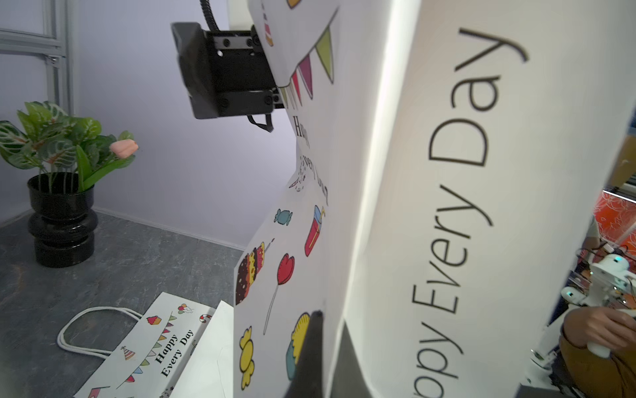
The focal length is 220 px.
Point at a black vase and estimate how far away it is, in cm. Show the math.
Pixel: (63, 223)
Endpoints: (62, 172), (63, 267)
Apparent size = √((63 − 62)² + (267 − 172)²) = 95 px
Actual size ≈ 19.7 cm
Depth = focal length × actual size ÷ apparent size = 220 × 19.7 ÷ 95 = 45.6 cm
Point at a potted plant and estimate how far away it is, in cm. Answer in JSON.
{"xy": [60, 143], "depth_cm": 43.6}
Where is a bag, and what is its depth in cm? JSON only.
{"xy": [140, 370], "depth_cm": 40.5}
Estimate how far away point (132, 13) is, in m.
0.532
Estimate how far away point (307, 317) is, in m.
0.112
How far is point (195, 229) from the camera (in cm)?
73.1
